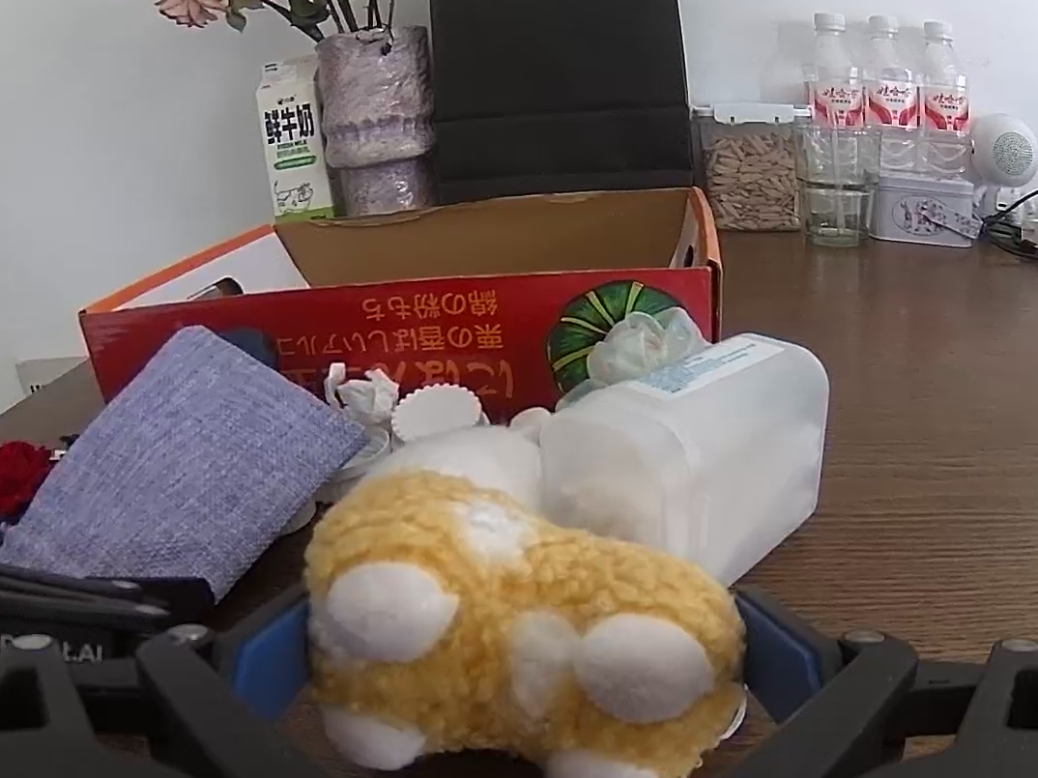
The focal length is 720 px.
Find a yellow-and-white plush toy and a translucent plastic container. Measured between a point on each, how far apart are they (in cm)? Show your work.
Yellow-and-white plush toy: pixel (465, 619), depth ~ 11.8 cm
Translucent plastic container: pixel (701, 458), depth ~ 17.2 cm
Difference in the image plane ~ 5.8 cm
Depth difference = 17.2 - 11.8 = 5.4 cm
Straight-line distance = sqrt(difference in the image plane**2 + depth difference**2) = sqrt(5.8**2 + 5.4**2) = 7.9 cm
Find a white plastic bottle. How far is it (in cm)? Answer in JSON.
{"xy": [889, 78], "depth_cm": 61.6}
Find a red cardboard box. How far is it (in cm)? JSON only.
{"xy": [497, 297], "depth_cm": 28.7}
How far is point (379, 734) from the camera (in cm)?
11.8
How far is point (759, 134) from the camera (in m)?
0.621
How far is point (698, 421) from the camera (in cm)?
17.6
